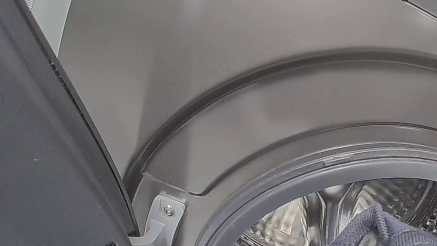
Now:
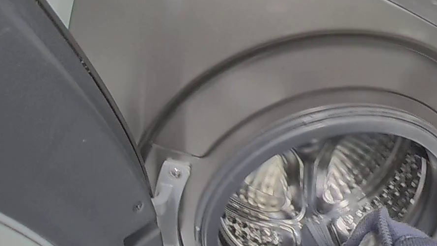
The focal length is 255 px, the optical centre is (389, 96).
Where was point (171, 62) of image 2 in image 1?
[170, 77]
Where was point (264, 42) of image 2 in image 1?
[281, 60]
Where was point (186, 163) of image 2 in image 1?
[181, 200]
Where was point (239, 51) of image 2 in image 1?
[250, 69]
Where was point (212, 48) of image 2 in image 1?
[218, 63]
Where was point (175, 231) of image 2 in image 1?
out of view
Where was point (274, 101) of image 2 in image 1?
[291, 133]
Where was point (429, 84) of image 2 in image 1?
out of view
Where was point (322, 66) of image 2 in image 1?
[351, 92]
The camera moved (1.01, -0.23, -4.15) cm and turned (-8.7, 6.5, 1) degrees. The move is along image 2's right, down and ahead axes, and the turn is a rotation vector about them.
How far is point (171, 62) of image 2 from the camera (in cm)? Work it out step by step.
Match in image 1: (170, 77)
Lens distortion: too large to triangulate
Estimated depth ~ 14.9 cm
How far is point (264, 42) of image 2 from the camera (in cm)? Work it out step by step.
Match in image 1: (281, 60)
Lens distortion: too large to triangulate
Estimated depth ~ 17.5 cm
